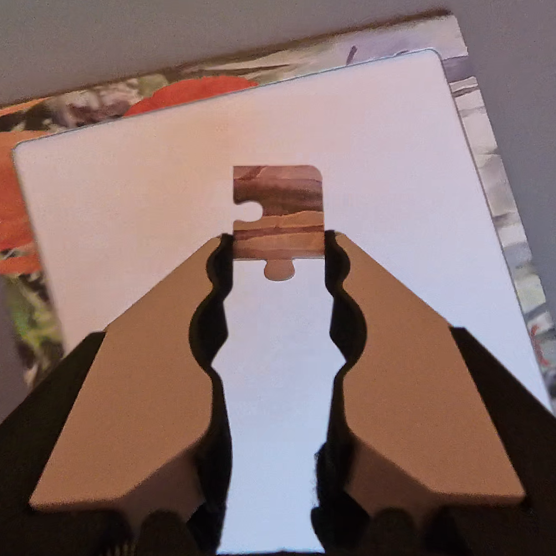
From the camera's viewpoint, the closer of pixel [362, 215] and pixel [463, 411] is pixel [463, 411].
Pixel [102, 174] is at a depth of 18 cm.
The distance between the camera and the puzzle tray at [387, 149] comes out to 20 cm.
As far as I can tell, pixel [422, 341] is 9 cm from the camera.
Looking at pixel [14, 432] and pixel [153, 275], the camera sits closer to pixel [14, 432].
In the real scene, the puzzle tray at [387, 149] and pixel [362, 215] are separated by 3 cm, point to point.
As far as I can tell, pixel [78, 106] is 18 cm from the camera.
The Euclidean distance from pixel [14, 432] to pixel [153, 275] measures 11 cm.
